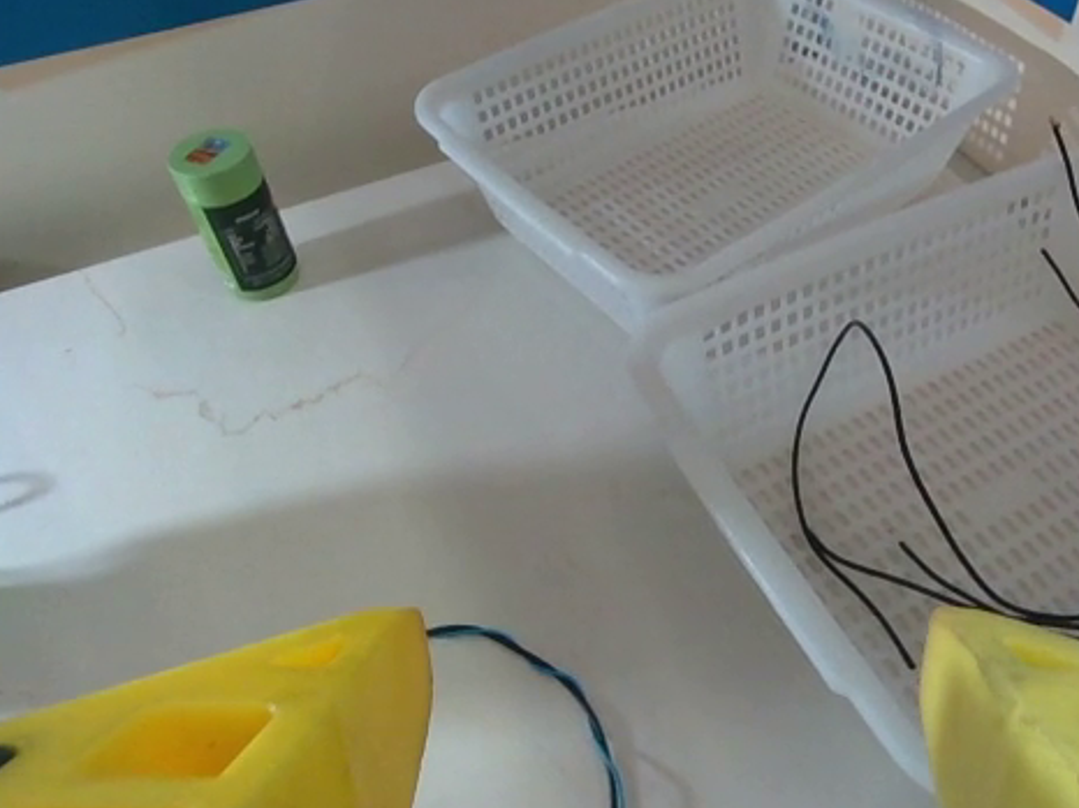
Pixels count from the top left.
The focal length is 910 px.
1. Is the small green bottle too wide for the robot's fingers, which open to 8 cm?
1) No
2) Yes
1)
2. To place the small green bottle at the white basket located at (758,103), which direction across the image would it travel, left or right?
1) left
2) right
2)
